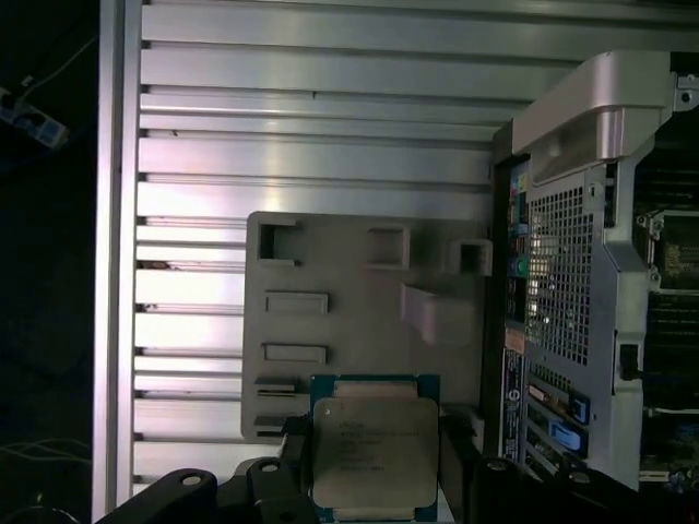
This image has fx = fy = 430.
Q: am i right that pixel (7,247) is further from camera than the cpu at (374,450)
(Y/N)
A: Y.
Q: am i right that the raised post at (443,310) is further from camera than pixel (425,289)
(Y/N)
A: N.
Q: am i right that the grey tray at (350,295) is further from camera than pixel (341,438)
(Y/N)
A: Y.
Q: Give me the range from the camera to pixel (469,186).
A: Approx. 39.7 cm.
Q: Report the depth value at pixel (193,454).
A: Approx. 39.5 cm.
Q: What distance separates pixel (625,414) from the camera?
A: Approx. 23.1 cm.
